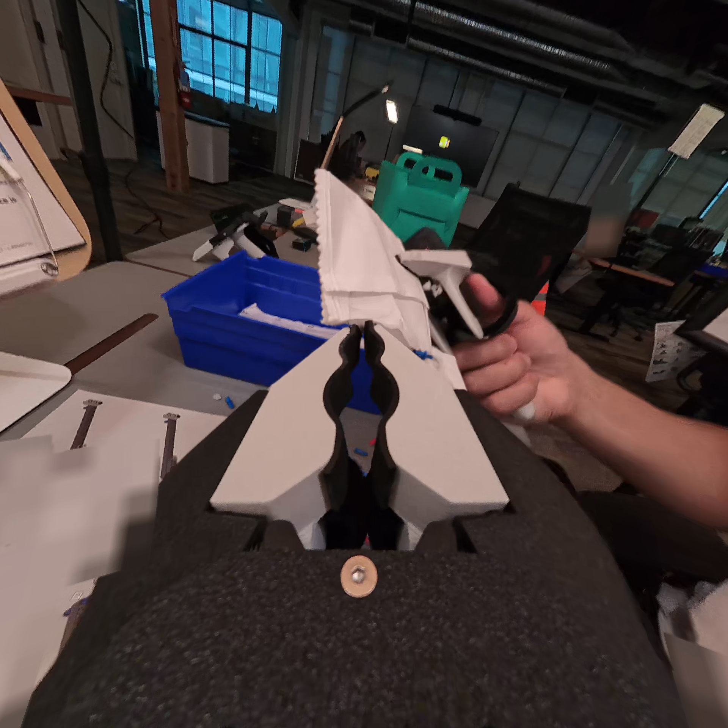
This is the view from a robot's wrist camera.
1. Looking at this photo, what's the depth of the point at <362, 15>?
The camera is 4.99 m from the point at <362, 15>.
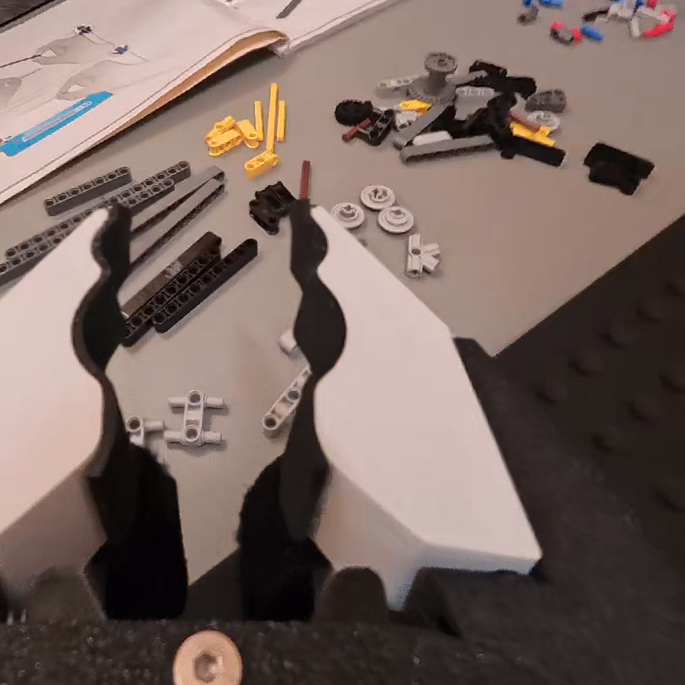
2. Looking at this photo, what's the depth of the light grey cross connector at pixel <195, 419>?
The camera is 0.23 m from the light grey cross connector at pixel <195, 419>.
